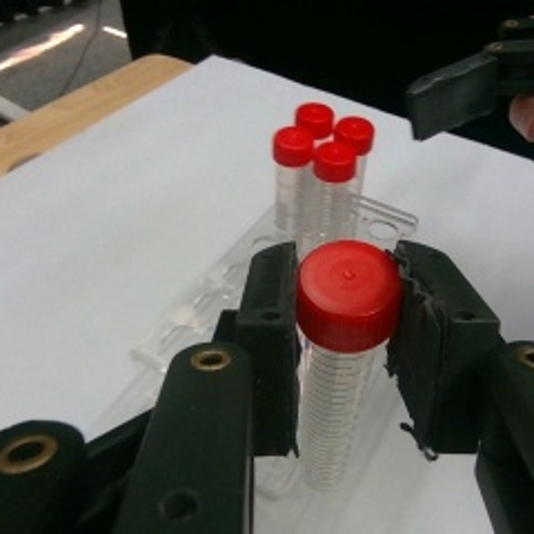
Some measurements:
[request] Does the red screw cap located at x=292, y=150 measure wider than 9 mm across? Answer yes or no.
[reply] Yes
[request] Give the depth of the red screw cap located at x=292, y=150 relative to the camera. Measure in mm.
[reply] Its depth is about 231 mm.
